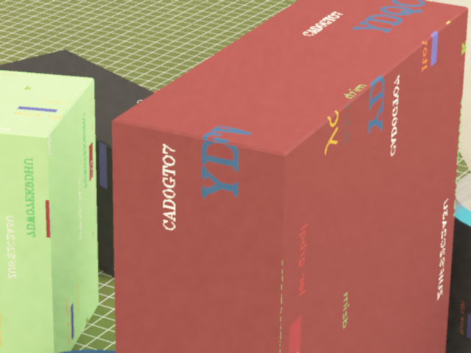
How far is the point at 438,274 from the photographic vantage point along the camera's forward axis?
2.264 ft

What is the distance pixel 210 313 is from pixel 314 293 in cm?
3.5

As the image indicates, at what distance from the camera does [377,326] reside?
637 millimetres

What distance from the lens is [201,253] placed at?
556 mm

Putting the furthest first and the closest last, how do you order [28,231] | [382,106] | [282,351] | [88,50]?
1. [88,50]
2. [28,231]
3. [382,106]
4. [282,351]

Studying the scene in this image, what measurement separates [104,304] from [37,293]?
0.091m

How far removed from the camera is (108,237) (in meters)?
0.930

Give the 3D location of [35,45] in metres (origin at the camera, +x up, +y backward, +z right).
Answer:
(0.093, -1.269, -0.142)

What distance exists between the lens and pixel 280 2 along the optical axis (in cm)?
136.7

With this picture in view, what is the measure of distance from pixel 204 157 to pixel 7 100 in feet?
0.997

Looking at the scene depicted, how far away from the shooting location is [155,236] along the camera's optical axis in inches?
22.13

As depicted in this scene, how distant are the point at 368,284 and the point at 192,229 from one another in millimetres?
90

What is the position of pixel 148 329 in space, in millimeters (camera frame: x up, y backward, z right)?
(-49, -577, -28)

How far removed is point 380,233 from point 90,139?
0.273 metres

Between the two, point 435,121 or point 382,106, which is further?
point 435,121

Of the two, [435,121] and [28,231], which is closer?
[435,121]

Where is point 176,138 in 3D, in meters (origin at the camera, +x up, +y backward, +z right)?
(0.012, -0.545, -0.018)

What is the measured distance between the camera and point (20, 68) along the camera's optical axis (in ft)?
3.310

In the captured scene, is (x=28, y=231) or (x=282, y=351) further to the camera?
(x=28, y=231)

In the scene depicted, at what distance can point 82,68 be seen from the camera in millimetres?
1010

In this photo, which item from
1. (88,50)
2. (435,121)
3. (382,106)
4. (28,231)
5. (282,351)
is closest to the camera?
(282,351)

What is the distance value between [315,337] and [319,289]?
1.7cm

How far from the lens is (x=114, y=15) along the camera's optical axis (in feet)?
4.379
